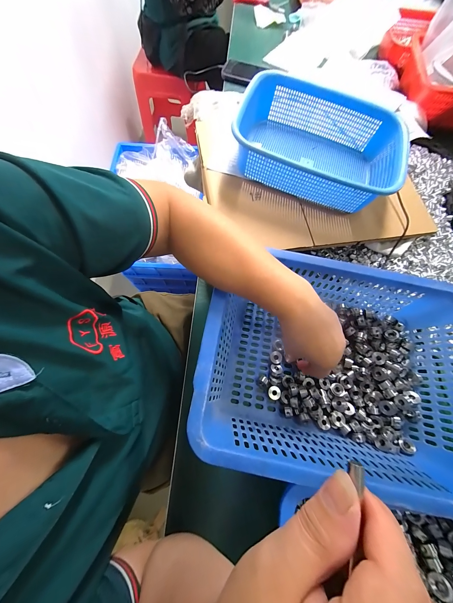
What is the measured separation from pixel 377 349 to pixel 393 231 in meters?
0.22

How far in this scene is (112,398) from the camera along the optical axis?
212mm

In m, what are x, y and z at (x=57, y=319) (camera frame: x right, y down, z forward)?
(-0.143, 0.015, 0.177)

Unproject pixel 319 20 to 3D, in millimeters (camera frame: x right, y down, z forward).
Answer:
(264, -801, 596)

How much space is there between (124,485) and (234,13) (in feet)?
3.91

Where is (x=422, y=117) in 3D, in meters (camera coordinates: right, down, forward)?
(0.477, -0.447, 0.508)

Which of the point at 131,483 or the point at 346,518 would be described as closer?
the point at 346,518

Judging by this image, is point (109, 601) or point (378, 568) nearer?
point (378, 568)

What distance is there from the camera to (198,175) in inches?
16.46

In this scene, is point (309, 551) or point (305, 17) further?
point (305, 17)

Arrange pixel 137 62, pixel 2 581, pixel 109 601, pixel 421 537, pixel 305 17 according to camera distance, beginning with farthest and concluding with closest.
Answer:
pixel 137 62, pixel 305 17, pixel 421 537, pixel 109 601, pixel 2 581

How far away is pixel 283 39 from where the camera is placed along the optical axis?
627mm

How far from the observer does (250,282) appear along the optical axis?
23.2 cm

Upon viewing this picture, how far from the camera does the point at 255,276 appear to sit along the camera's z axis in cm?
23.0

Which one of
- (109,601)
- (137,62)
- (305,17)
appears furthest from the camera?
(137,62)

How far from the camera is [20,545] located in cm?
12.7

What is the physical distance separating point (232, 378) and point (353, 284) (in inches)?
9.52

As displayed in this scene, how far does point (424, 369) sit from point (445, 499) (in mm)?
162

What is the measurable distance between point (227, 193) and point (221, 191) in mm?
11

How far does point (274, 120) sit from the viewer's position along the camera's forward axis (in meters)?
0.43

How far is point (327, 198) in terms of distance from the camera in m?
0.36

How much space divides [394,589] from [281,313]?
184 millimetres

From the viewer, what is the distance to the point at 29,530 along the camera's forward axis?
0.433ft
